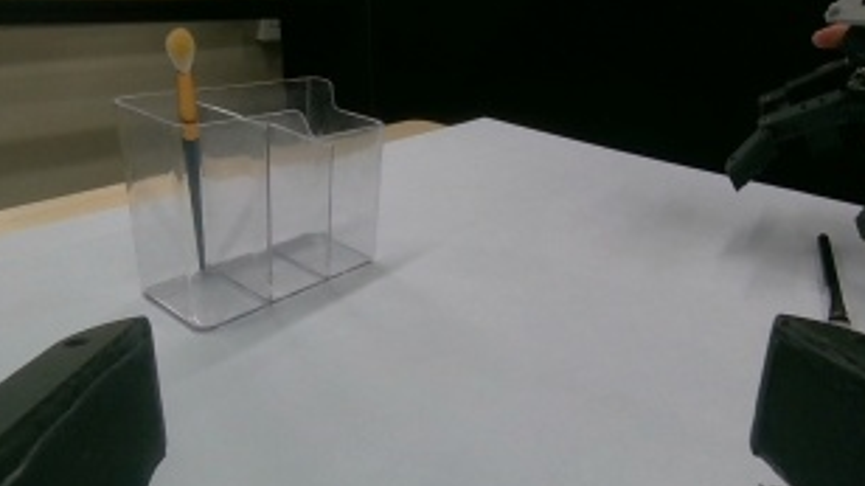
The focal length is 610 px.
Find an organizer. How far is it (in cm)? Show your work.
Location: (282, 192)
Endpoints: (132, 217), (378, 186)
Size in pixels = sqrt((378 - 132)^2 + (217 - 186)^2) = 248 px
Real size: about 13.1 cm
Distance from the camera = focal length * real size / size in pixels = 610 * 13.1 / 248 = 32.2 cm
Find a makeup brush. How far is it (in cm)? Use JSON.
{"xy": [178, 43], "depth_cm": 21.7}
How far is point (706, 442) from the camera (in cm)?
25.7
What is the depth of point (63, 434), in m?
0.066
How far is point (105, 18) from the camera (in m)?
1.054
